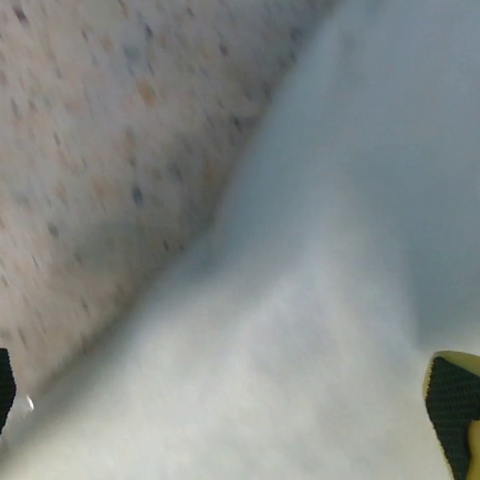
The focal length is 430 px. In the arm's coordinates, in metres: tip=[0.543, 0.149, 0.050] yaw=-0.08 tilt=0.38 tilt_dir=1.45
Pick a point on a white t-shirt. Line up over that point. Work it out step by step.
White t-shirt: pixel (386, 281)
Going straight down, the gripper lands at: (213, 322)
Offset right in the image ≈ 0.049 m
Offset up in the image ≈ 0.013 m
Image right, in the arm's axes = (cos(yaw), sin(yaw)) = (cos(-0.08), sin(-0.08)) = (0.997, -0.080)
Image up, in the arm's axes = (-sin(yaw), cos(yaw)) = (0.080, 0.997)
Move = offset right × image right + offset up × image up = 0.049 × (0.997, -0.080) + 0.013 × (0.080, 0.997) = (0.050, 0.009) m
Goal = tip + move = (0.543, 0.149) + (0.050, 0.009) = (0.593, 0.158) m
Distance to move = √(0.050² + 0.009²) = 0.051 m
Lined up already (within 0.02 m)? 0.051 ≥ 0.02, so no
